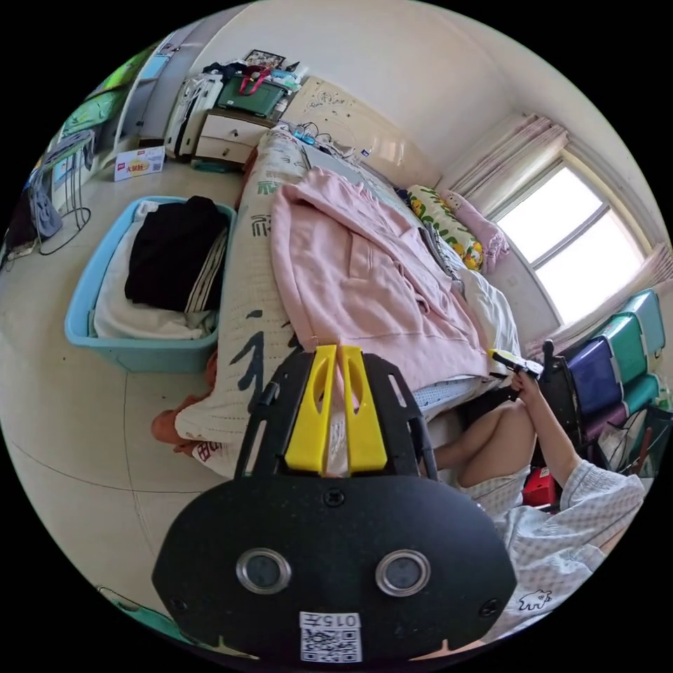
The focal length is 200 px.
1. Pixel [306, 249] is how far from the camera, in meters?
The depth is 0.252 m.
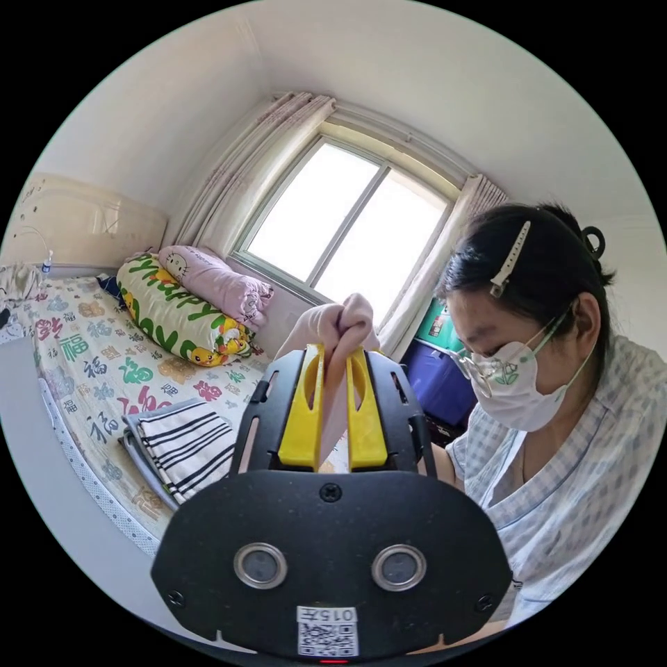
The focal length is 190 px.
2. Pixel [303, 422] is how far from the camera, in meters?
The depth is 0.074 m.
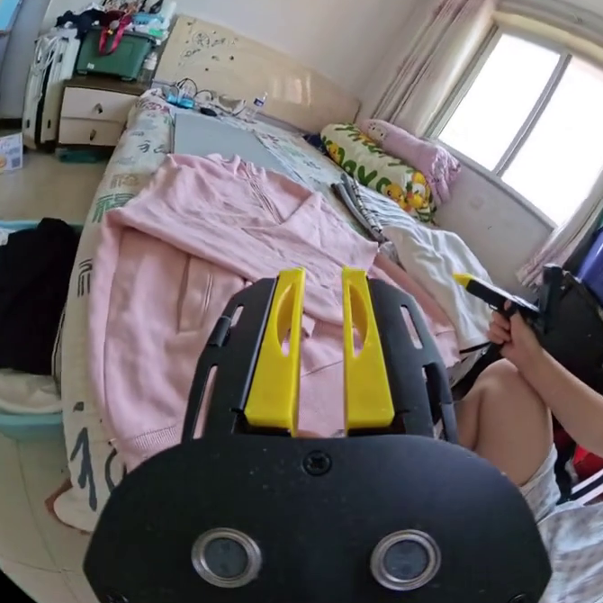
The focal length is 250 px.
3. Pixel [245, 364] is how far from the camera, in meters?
The depth is 0.079 m.
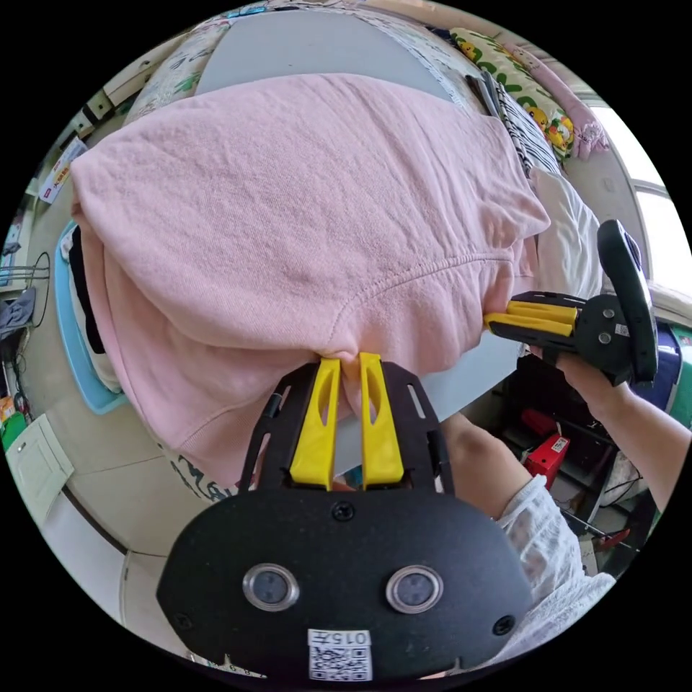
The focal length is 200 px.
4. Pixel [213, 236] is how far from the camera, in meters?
The depth is 0.092 m.
